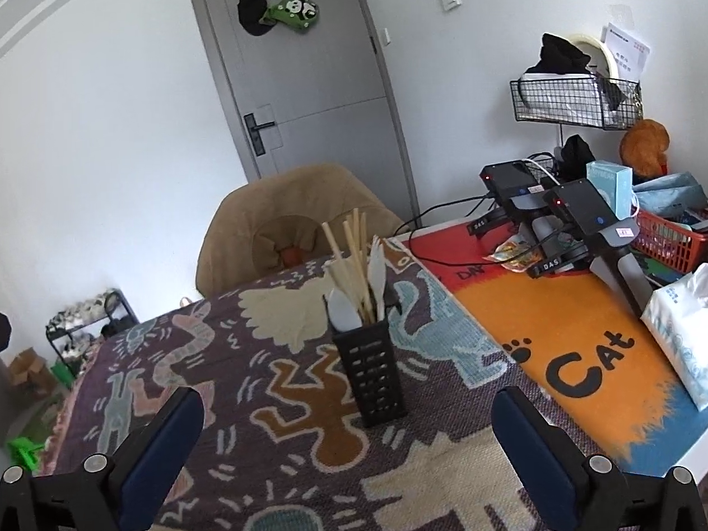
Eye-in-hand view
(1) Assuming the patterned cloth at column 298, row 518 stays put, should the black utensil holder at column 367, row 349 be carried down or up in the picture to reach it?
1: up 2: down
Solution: 2
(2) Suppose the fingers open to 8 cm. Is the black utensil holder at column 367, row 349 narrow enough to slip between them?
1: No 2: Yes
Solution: 2
